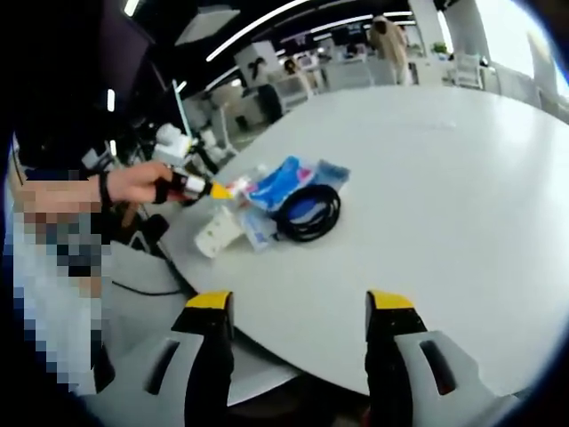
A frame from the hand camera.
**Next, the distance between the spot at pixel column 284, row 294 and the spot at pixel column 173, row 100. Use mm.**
Approximately 666 millimetres.

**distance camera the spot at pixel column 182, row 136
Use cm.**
Approximately 29.5 centimetres.

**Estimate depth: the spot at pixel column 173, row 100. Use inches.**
Approximately 18.5 inches.

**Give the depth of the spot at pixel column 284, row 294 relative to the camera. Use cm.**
Approximately 22.8 centimetres.

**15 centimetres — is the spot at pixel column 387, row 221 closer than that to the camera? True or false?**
False.

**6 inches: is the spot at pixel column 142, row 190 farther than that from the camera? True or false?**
True.

